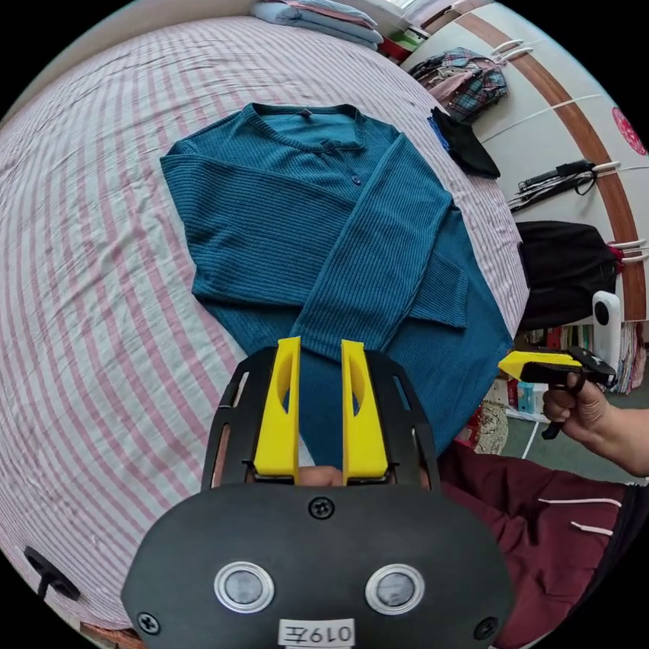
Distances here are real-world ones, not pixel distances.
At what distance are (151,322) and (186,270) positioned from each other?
7.2 cm

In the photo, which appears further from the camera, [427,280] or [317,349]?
[427,280]

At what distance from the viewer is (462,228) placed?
0.431 m

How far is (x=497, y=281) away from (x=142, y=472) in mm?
873

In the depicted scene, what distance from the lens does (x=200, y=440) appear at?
7.81 inches

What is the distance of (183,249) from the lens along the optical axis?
216 millimetres

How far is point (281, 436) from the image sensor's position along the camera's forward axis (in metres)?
0.068

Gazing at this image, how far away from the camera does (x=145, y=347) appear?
0.606 feet

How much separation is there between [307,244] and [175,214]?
17.8cm

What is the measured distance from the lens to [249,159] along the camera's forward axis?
0.246 m

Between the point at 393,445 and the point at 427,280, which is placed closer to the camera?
the point at 393,445

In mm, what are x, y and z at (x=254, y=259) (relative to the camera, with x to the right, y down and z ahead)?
(-82, -78, 239)

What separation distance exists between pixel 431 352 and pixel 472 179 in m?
0.696

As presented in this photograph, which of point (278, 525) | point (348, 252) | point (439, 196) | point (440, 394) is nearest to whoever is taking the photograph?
point (278, 525)

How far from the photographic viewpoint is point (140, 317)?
0.186m

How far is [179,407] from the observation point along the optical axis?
0.628 ft

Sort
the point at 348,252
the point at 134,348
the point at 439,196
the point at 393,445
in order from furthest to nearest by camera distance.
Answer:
the point at 439,196 > the point at 348,252 > the point at 134,348 > the point at 393,445

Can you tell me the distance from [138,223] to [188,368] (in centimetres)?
19.9

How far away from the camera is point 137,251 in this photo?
189mm

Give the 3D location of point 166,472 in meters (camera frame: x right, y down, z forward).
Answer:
(-0.193, 0.177, 0.174)

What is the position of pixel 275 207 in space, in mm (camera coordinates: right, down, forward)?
(-63, -154, 252)

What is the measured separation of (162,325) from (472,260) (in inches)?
24.39

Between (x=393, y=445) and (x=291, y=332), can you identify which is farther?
(x=291, y=332)
